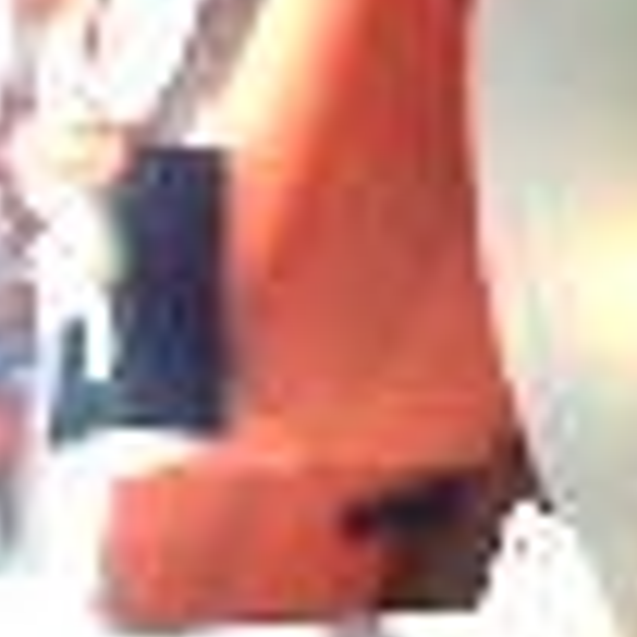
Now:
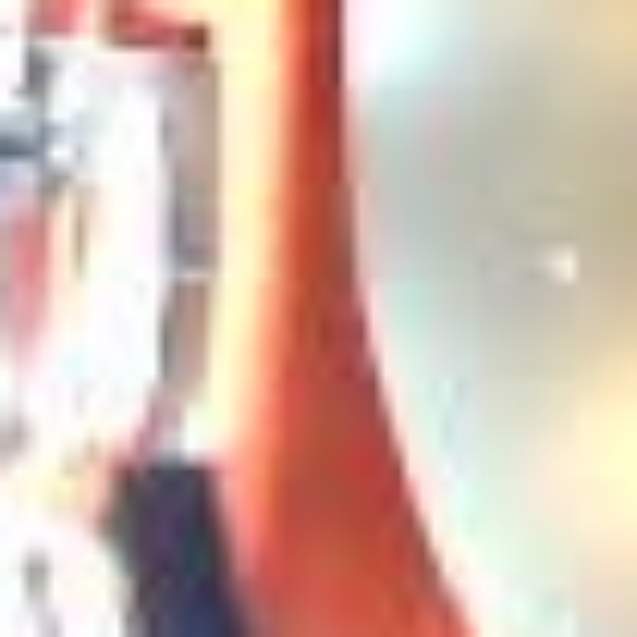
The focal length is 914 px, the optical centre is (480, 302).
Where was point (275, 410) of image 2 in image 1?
[309, 121]
